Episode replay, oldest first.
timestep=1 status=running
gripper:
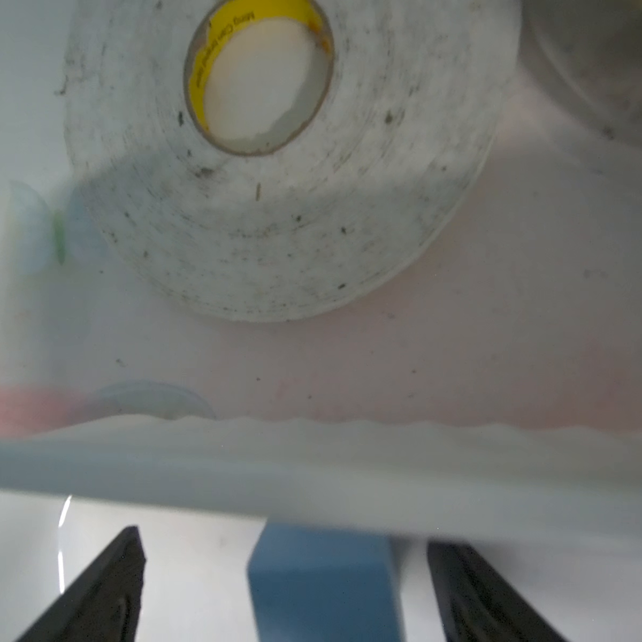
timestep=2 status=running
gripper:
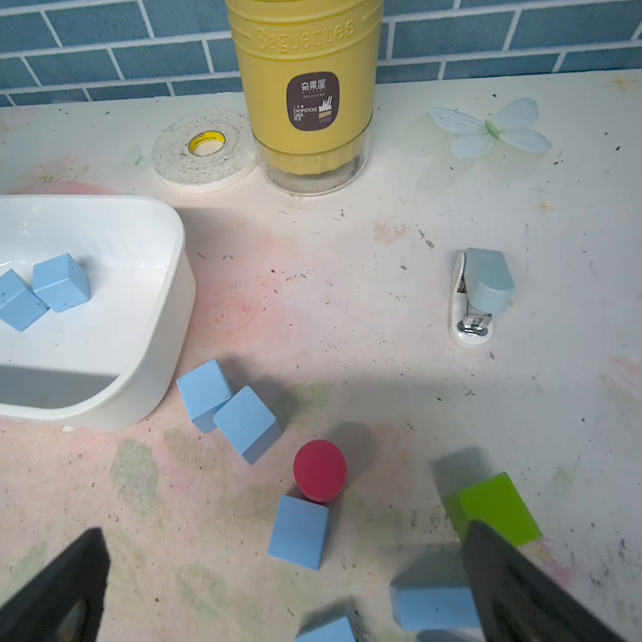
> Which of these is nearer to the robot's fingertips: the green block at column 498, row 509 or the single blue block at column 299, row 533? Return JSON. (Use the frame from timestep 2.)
{"answer": "single blue block"}
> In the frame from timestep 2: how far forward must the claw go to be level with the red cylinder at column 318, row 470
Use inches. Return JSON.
{"answer_in": 3.4}
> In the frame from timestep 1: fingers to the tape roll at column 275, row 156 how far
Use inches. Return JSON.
{"answer_in": 3.8}
